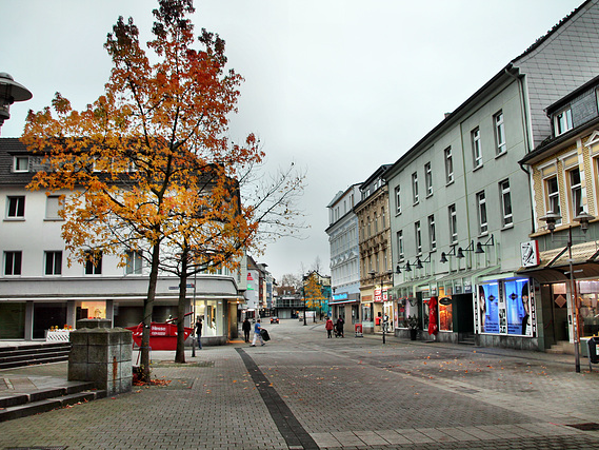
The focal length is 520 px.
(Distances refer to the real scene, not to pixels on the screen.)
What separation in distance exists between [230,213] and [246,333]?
23796 mm

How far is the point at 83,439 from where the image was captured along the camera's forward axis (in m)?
7.12

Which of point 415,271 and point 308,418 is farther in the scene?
point 415,271

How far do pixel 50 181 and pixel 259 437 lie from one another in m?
8.56

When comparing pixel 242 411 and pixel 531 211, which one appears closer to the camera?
pixel 242 411

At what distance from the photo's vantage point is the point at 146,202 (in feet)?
42.7

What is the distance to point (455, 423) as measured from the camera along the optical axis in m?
8.30

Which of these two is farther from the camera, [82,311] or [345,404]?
[82,311]

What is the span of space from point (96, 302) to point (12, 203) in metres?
8.61

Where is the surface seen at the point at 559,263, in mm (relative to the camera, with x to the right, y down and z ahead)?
(9046, 1355, 17853)

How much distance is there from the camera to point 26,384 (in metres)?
10.4

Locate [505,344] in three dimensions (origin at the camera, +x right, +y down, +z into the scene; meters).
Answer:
(9.17, 5.29, 22.87)

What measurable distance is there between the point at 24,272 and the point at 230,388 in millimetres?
26530

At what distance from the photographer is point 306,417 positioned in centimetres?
897

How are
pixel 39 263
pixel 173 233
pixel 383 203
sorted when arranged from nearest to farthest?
pixel 173 233, pixel 39 263, pixel 383 203

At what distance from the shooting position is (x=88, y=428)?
782cm

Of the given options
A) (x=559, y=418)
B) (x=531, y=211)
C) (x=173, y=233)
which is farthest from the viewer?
(x=531, y=211)

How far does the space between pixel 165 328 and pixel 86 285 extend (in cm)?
926

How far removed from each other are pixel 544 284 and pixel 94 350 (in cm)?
1671

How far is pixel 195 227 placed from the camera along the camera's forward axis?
1463 cm

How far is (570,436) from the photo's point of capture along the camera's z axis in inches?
284

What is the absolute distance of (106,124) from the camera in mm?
12962

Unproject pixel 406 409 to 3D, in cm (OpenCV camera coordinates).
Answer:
(198, 340, 955)
